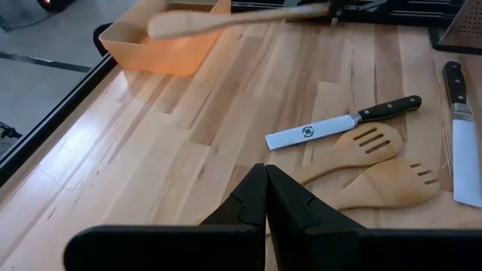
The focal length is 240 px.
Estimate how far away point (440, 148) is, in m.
0.320
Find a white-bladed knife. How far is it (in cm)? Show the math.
Pixel: (324, 128)
Edges: (267, 143), (421, 101)
Size in the image = √((421 − 267)² + (143 − 101)²) = 160 px
Real size ≈ 23.5 cm
Distance from the camera = focal length × real size ÷ size in the image = 240 × 23.5 ÷ 160 = 35.2 cm
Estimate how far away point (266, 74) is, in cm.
44.5
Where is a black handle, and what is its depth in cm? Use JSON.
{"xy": [395, 108], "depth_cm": 35.0}
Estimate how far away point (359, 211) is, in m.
0.282
